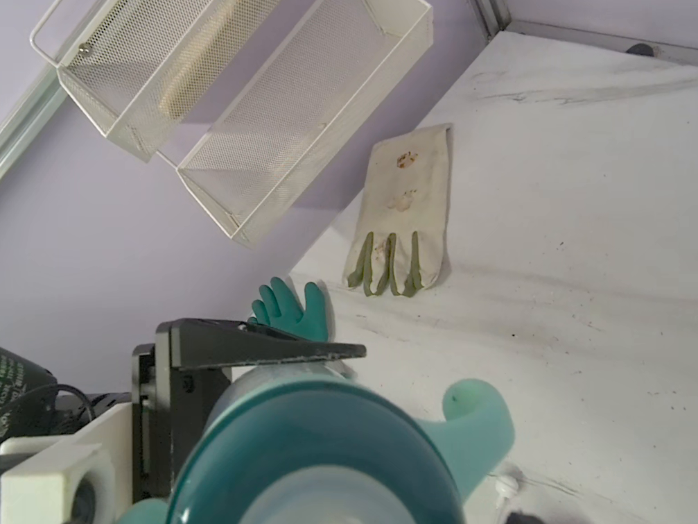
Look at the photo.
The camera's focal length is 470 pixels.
The depth at the surface at (143, 209) is 60.2 cm.
The depth at the surface at (694, 450) is 38.3 cm.
The depth at the surface at (465, 36) is 75.4 cm.
